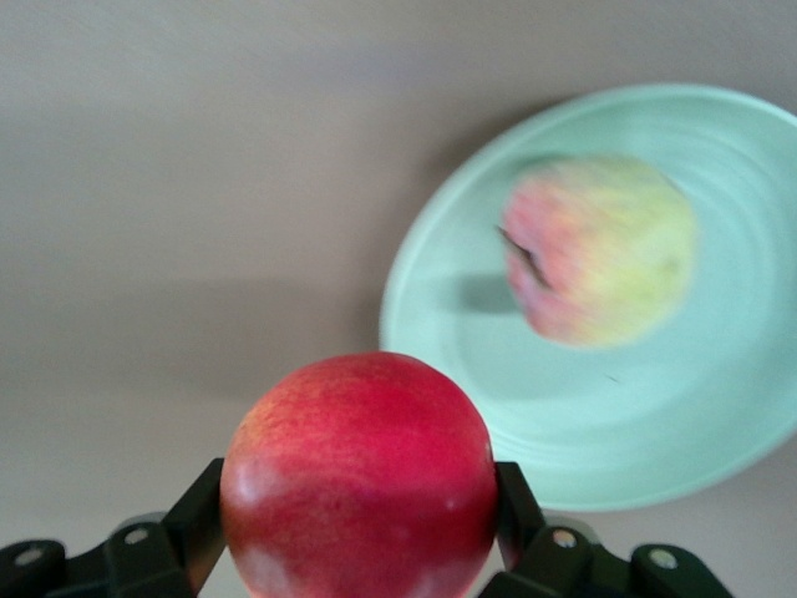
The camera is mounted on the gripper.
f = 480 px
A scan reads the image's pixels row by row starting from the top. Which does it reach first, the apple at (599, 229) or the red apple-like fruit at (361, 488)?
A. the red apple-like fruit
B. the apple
B.
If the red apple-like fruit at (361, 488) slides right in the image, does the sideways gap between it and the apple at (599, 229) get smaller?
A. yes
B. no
A.
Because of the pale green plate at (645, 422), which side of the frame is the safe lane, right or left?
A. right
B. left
B.
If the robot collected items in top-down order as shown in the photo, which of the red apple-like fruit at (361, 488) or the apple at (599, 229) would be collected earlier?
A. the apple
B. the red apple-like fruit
A.
